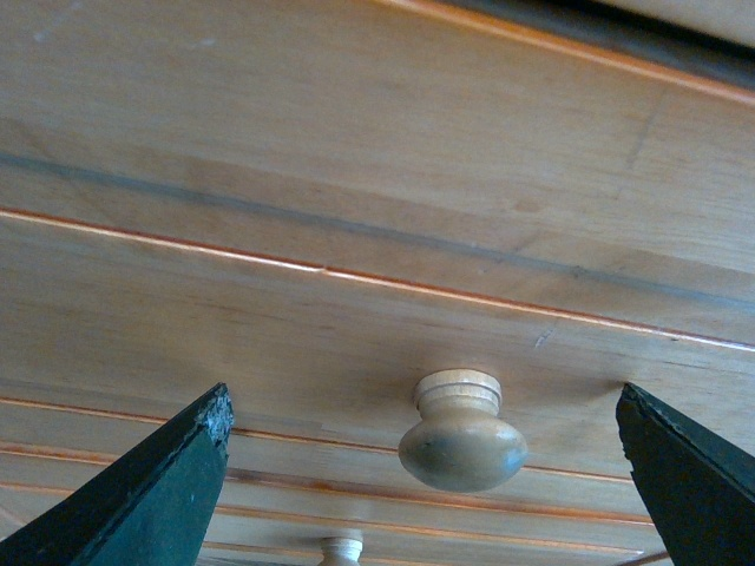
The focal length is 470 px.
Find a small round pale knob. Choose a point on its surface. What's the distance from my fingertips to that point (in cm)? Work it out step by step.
Where the fingertips would meet: at (415, 394), depth ≈ 10.0 cm
Small round pale knob: at (463, 448), depth ≈ 8.7 cm
Ahead = object depth - fingertip depth = 8.7 - 10.0 = -1.3 cm
Right of the fingertips ≈ 0.8 cm
Down from the fingertips ≈ 0.7 cm
Distance = sqrt(ahead^2 + right^2 + down^2) = sqrt((-1.3)^2 + 0.8^2 + 0.7^2) = 1.7 cm
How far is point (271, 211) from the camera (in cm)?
6.6
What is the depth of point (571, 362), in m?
0.095
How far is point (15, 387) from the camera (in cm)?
11.0
